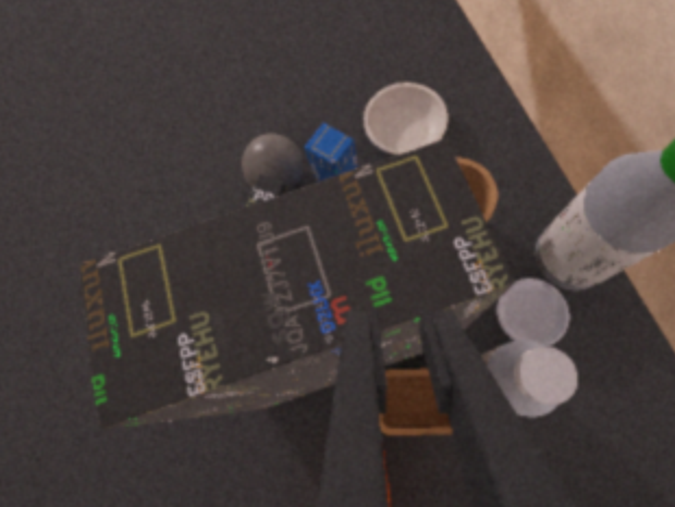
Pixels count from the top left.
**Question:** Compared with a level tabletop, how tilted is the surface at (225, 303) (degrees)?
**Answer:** 0°

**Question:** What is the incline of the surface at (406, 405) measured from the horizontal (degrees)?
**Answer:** 0°

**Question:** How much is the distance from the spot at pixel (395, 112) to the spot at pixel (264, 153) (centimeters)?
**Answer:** 15 cm

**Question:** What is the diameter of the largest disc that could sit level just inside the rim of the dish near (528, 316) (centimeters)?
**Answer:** 5 cm

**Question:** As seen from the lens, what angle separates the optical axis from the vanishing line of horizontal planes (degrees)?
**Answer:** 72°

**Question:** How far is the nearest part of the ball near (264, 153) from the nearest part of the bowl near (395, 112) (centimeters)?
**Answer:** 7 cm

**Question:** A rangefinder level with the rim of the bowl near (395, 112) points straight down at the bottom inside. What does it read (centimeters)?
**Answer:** 2 cm

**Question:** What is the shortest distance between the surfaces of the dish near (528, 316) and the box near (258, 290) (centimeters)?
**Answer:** 5 cm

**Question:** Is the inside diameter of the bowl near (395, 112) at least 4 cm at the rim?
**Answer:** yes

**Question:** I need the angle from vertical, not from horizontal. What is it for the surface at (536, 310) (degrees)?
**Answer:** 90°

